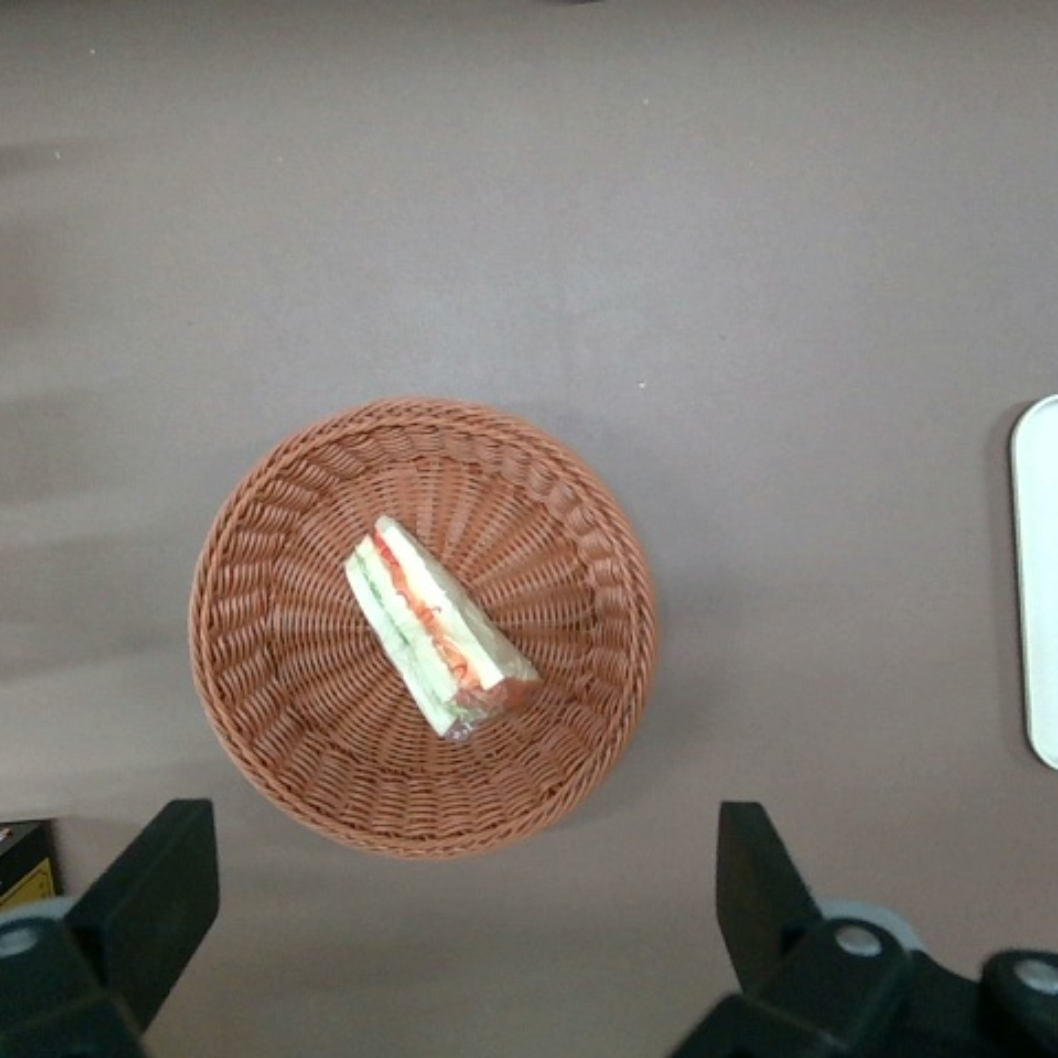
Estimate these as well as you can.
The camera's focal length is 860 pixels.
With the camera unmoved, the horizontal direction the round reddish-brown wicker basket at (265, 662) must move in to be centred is right.
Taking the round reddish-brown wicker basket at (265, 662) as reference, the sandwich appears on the right side in the photo.
